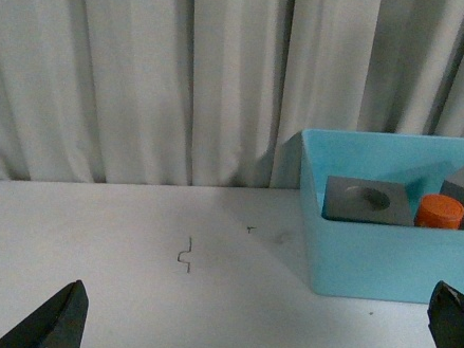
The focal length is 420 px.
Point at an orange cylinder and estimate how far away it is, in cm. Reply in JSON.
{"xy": [440, 212], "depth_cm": 46.1}
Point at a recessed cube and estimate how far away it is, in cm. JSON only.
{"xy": [353, 199], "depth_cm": 48.6}
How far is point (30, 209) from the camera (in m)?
0.606
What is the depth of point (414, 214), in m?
0.601
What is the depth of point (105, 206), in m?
0.616
